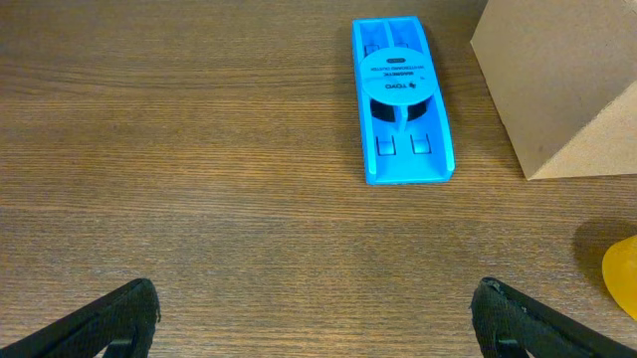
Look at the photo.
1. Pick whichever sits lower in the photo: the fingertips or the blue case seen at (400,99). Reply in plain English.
In the photo, the fingertips appear lower than the blue case seen at (400,99).
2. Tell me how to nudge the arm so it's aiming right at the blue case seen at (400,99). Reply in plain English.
5.2 centimeters right and 2.8 centimeters up should do it.
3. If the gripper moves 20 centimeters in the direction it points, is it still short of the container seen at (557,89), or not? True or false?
False.
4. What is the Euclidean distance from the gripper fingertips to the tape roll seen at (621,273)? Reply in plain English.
The tape roll seen at (621,273) is 16.7 centimeters away.
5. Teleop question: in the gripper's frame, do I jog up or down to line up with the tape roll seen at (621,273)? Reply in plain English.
For pointing at the tape roll seen at (621,273), the required vertical shift in the gripper frame is down.
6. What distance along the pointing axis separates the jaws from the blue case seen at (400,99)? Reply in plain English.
Roughly 13.5 centimeters ahead of the tips.
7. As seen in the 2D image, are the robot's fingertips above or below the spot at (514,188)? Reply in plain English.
In the 2D image, the robot's fingertips are below the spot at (514,188).
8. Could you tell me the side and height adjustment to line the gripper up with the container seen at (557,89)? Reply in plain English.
I'd say 12.7 centimeters right and 4.0 centimeters up.
